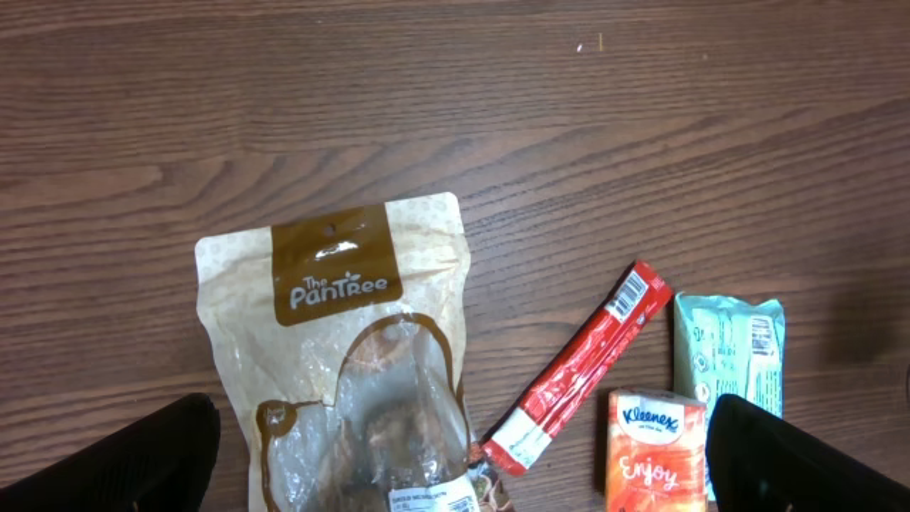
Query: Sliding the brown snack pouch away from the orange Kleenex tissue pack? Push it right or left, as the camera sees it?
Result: Left.
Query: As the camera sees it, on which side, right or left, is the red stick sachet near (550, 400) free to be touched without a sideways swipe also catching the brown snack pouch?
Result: Right.
